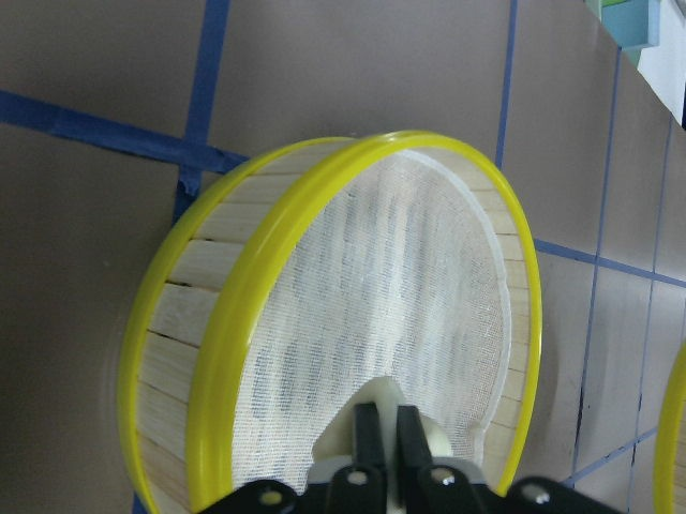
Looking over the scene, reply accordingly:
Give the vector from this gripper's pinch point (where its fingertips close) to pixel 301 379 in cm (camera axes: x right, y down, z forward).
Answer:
(-3.2, -0.4, 5.7)

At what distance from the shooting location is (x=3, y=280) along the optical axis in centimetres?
15.8

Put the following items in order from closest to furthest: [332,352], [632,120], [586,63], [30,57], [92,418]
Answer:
1. [30,57]
2. [92,418]
3. [332,352]
4. [586,63]
5. [632,120]

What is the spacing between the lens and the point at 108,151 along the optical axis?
7.00 inches

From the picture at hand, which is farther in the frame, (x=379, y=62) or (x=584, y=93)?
(x=584, y=93)

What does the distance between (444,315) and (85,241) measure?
191 millimetres

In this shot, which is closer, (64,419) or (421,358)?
(64,419)

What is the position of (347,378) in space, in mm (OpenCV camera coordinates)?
(0, 59, 237)

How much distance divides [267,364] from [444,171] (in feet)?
0.428

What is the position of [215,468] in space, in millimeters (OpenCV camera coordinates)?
(-39, 63, 148)

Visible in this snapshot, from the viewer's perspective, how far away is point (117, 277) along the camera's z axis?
0.599 ft

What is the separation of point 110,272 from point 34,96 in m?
0.063

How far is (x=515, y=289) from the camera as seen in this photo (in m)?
0.296

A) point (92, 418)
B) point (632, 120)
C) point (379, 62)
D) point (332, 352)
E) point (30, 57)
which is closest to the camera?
point (30, 57)

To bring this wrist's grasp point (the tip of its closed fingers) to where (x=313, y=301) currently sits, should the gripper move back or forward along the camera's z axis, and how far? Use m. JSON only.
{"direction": "forward", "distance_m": 0.059}

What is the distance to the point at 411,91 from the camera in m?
0.295

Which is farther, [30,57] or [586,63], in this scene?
[586,63]

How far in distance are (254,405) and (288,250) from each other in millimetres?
77

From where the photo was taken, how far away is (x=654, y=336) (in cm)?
73.4

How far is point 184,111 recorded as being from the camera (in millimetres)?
197

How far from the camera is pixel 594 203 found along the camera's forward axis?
52.1 centimetres

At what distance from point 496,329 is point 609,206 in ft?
1.100

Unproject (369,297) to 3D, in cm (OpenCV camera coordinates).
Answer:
(1.1, 2.0, 24.4)

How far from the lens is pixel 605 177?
0.537 metres

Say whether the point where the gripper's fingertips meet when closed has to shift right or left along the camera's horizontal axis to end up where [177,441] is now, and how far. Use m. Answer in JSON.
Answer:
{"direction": "left", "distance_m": 0.065}

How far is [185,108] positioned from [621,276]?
56.9cm

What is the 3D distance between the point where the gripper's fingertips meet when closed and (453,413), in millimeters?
150
